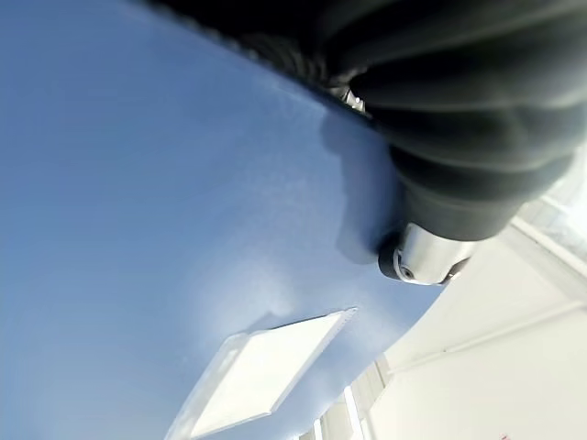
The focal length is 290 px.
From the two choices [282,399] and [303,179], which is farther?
[282,399]

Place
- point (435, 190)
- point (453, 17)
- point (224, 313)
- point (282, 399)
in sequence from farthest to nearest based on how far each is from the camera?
point (282, 399), point (224, 313), point (435, 190), point (453, 17)

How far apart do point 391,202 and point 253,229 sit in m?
0.05

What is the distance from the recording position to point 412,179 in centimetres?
6.9

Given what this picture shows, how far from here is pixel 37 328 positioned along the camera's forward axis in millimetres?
81

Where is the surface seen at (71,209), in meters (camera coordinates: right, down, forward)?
(-0.050, -0.006, 0.063)

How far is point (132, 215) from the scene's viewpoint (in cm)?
7.0

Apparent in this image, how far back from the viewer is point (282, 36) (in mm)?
71

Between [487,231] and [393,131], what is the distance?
0.145ft

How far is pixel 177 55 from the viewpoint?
2.33 inches

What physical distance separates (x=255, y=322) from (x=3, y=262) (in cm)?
7.5

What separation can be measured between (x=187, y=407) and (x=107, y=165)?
0.10 metres

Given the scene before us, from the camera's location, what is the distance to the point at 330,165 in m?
0.09

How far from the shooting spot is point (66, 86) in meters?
0.05

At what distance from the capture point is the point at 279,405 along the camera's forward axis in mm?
168

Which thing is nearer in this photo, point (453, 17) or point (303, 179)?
point (453, 17)

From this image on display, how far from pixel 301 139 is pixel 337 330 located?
100mm

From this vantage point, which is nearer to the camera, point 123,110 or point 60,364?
point 123,110

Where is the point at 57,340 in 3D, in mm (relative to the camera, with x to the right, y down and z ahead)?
(-72, 32, 85)

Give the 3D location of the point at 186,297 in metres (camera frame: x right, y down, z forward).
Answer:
(-0.038, 0.021, 0.097)

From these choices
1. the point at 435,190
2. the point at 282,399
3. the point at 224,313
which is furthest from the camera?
the point at 282,399

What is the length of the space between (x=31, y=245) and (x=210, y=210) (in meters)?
0.04

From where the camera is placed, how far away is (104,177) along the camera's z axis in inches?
2.49
